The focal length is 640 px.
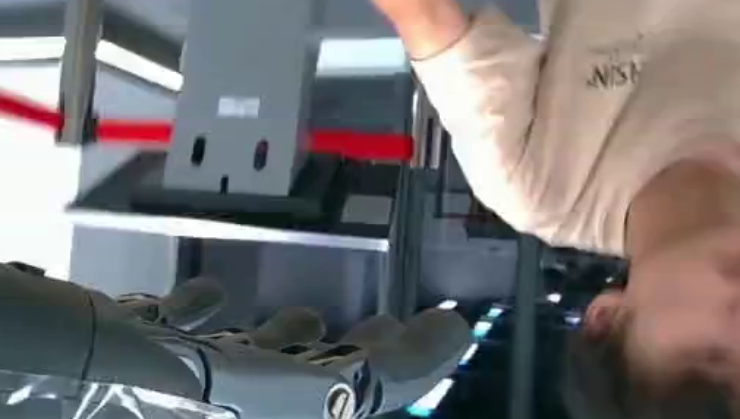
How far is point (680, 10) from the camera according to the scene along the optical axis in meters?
0.62

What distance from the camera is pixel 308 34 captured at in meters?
0.94

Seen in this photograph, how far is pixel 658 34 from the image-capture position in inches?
24.63

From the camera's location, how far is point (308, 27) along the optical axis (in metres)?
0.94
